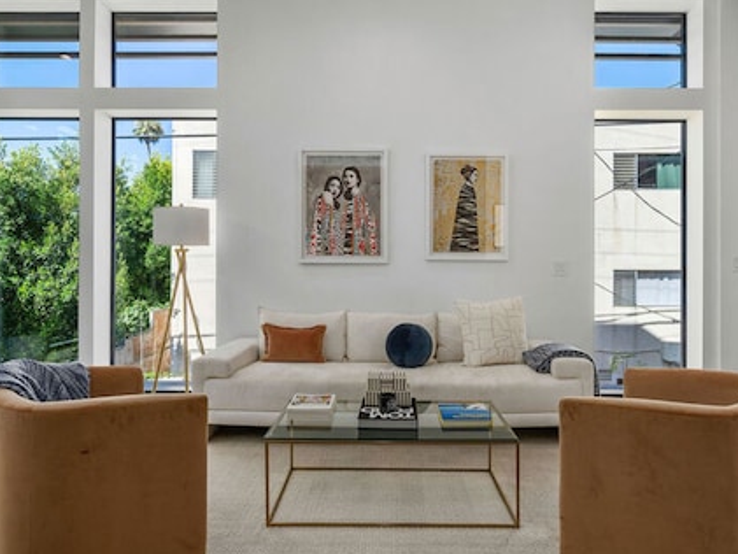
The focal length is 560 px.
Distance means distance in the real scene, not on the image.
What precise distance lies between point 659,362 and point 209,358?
377cm

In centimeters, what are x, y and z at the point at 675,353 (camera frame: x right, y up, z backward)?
(268, -66, -485)

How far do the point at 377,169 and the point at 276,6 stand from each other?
1570mm

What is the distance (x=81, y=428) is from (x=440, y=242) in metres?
3.23

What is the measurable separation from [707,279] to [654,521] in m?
3.34

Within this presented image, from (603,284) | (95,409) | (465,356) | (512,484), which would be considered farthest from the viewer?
(603,284)

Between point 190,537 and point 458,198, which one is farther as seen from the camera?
point 458,198

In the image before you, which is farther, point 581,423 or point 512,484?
point 512,484

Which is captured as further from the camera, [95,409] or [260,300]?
[260,300]

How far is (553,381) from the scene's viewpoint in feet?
11.9

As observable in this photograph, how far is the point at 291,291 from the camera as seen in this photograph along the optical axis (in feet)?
15.2

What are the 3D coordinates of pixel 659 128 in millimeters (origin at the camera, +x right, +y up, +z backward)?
(2543, 1295, -4800)

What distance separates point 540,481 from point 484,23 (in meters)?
3.49

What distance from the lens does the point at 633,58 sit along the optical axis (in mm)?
4754

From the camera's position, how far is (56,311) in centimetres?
500

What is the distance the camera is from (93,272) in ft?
15.5

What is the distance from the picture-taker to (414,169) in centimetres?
455

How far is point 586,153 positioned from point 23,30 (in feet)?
16.3

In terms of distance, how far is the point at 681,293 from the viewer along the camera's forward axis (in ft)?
15.8

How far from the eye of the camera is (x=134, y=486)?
1887 mm

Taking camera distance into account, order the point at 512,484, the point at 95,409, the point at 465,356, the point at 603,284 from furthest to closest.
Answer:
the point at 603,284 → the point at 465,356 → the point at 512,484 → the point at 95,409

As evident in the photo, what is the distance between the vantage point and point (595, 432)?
190cm

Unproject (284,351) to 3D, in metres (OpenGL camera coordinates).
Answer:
(-0.61, -0.54, -4.14)
